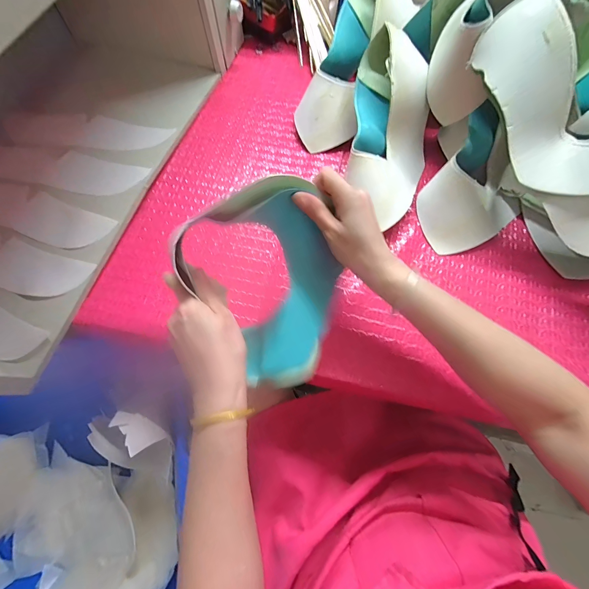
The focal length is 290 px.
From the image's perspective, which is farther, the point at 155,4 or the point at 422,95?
the point at 155,4

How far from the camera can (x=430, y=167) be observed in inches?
17.92

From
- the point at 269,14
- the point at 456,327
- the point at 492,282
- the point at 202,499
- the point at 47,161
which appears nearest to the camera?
the point at 202,499

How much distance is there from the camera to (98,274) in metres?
0.394

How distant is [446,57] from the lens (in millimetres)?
368

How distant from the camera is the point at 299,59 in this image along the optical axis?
52.5 cm

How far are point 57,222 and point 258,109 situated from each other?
0.360m

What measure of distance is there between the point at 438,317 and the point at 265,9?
1.988ft

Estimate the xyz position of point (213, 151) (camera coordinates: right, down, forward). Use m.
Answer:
(-0.130, -0.229, 0.472)

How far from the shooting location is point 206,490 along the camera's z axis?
0.231 m

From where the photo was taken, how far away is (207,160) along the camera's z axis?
1.530ft

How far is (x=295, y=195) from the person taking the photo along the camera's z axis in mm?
270

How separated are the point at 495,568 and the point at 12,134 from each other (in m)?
0.858

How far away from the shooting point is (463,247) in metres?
0.400

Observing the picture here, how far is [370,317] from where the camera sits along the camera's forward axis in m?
0.374

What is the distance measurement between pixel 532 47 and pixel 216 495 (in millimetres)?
523

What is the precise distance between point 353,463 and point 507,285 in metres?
0.334

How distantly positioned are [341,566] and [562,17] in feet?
2.075

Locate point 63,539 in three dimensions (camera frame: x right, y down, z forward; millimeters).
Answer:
(-435, 460, 553)

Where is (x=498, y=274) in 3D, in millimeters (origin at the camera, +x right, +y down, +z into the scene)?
(272, -27, 390)

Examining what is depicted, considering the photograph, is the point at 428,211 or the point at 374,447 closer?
the point at 428,211

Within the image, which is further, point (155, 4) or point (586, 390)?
point (155, 4)

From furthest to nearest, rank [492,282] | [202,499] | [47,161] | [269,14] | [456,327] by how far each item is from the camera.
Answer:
[269,14] > [47,161] > [492,282] > [456,327] > [202,499]
